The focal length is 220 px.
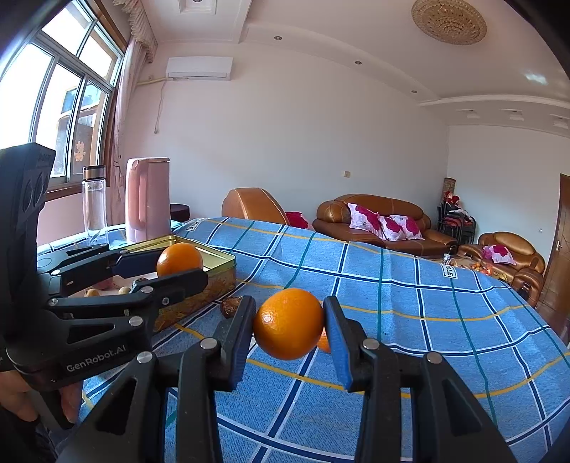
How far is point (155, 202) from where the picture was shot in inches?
18.42

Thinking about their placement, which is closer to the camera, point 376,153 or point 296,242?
point 296,242

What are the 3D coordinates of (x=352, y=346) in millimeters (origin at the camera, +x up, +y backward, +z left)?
(-39, -76, -25)

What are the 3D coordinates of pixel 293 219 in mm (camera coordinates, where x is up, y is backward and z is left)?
(248, -2106, -51)

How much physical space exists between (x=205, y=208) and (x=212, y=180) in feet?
1.119

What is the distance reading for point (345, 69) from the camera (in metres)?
2.318

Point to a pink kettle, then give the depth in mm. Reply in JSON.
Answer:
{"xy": [148, 199], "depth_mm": 446}

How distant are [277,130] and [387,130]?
1.765 m

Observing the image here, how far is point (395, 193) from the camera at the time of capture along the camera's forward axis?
316.2 cm

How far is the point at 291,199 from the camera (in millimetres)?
2742

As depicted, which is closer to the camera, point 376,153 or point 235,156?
point 235,156

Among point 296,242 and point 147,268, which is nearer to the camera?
point 147,268

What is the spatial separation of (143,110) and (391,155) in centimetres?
354.2

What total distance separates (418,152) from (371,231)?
6.965 ft

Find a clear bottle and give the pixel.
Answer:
(94, 199)

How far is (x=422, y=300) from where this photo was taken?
317mm

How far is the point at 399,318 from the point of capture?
0.934ft

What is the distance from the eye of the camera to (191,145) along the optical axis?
2.169m

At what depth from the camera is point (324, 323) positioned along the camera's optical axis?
4.24 inches
